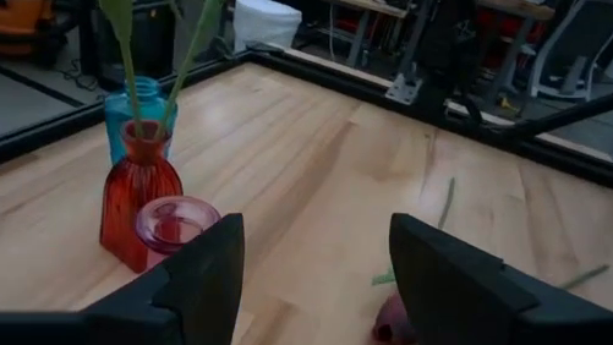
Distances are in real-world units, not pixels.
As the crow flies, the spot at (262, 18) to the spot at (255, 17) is 0.054 m.
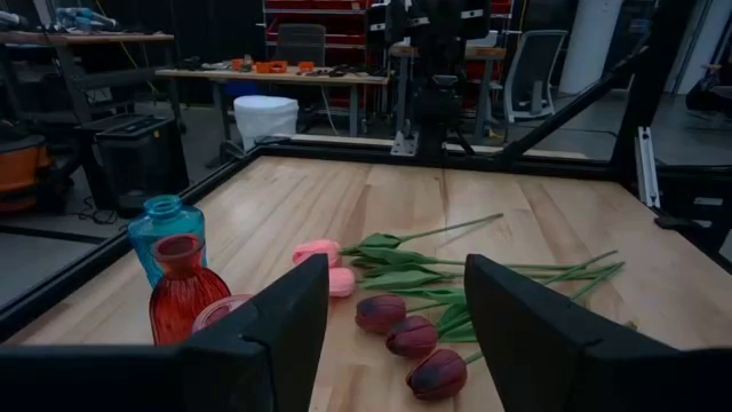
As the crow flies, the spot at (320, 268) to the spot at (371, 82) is 2.857 m.
